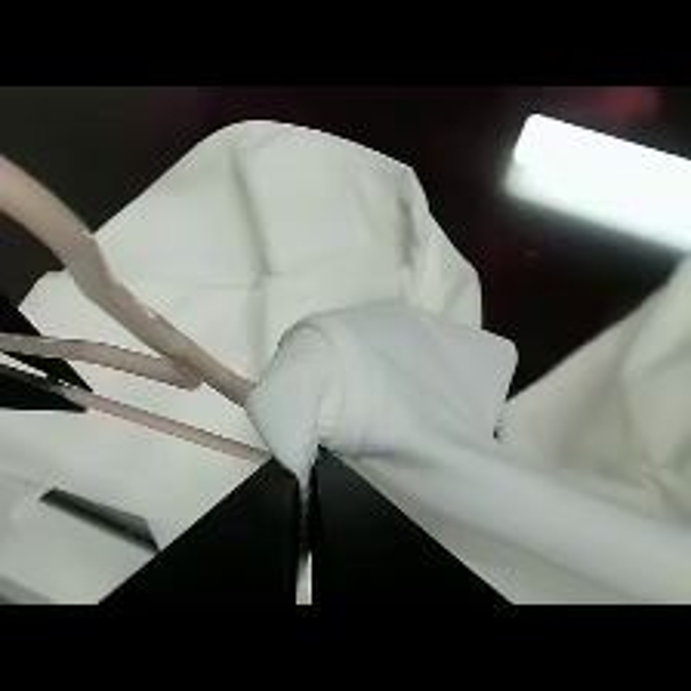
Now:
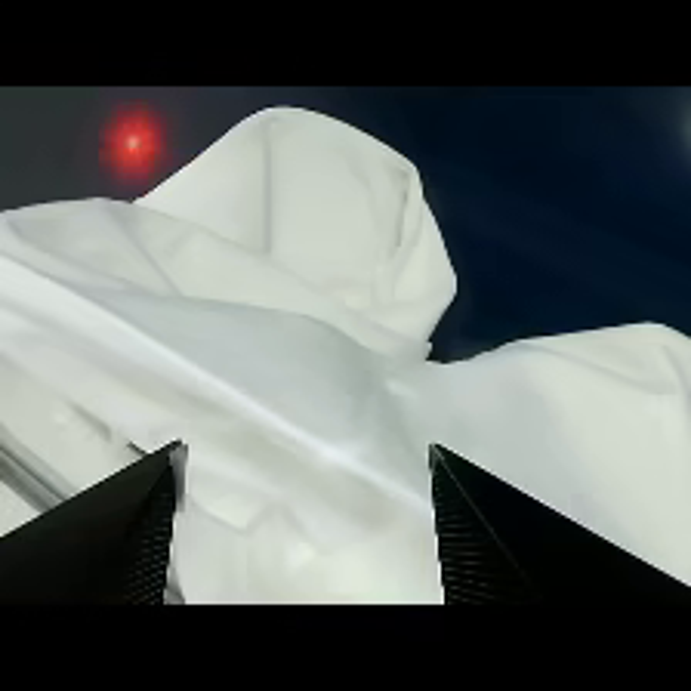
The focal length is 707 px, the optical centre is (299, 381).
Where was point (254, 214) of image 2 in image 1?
[227, 239]
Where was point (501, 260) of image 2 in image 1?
[507, 253]
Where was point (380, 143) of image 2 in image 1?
[360, 150]
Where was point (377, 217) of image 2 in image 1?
[368, 226]
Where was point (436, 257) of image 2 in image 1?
[438, 259]
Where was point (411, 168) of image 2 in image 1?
[397, 171]
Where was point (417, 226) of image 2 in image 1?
[413, 230]
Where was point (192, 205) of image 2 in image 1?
[152, 237]
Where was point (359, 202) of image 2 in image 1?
[345, 212]
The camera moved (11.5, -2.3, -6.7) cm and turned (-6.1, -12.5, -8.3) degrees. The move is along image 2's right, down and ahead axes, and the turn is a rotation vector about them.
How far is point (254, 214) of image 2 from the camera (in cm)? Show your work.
Same point in image 1: (227, 239)
Lens distortion: small
With the camera's turn undone = (227, 239) rotated by (6.1, 12.5, 8.3) degrees = (409, 160)
Disparity in x = 409 - 254 = 155 px
Pixels from centre = 409 - 299 = 110 px
Depth = (focal length * move right - pixels from centre * move ahead) / disparity = (707 * 11.5 - 110 * (-6.7)) / 155 = (8130.5 - (-737)) / 155 = 8867.5 / 155 = 57.2 cm
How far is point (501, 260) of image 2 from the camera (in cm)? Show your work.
Same point in image 1: (507, 253)
Lens distortion: small
With the camera's turn undone = (507, 253) rotated by (6.1, 12.5, 8.3) degrees = (722, 204)
Disparity in x = 722 - 501 = 221 px
Pixels from centre = 722 - 299 = 423 px
Depth = (focal length * move right - pixels from centre * move ahead) / disparity = (707 * 11.5 - 423 * (-6.7)) / 221 = (8130.5 - (-2834.1)) / 221 = 10964.6 / 221 = 49.6 cm
